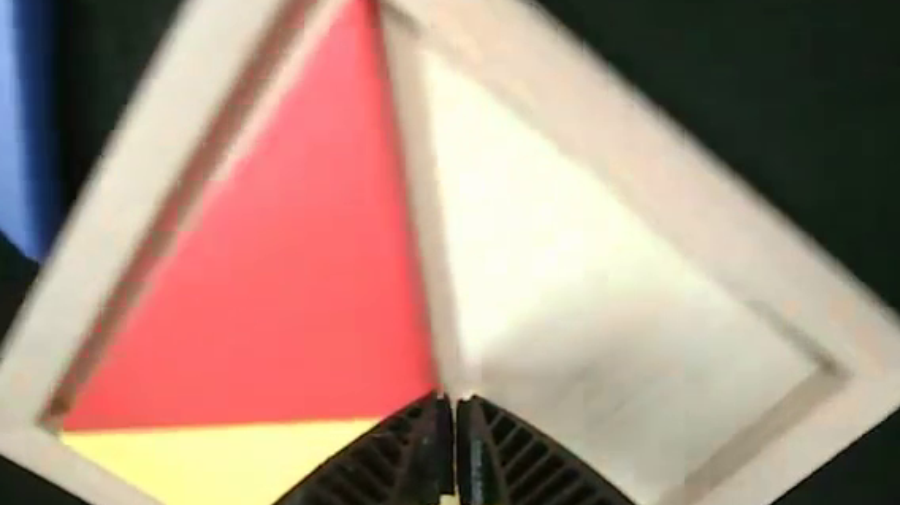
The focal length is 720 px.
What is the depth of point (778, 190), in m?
0.114
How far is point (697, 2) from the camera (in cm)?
10.1
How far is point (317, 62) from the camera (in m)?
0.105
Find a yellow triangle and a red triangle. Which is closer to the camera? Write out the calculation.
Yellow triangle: pixel (192, 469), depth ≈ 14.3 cm
Red triangle: pixel (268, 284), depth ≈ 12.3 cm
Depths: 12.3 < 14.3
Closer: red triangle
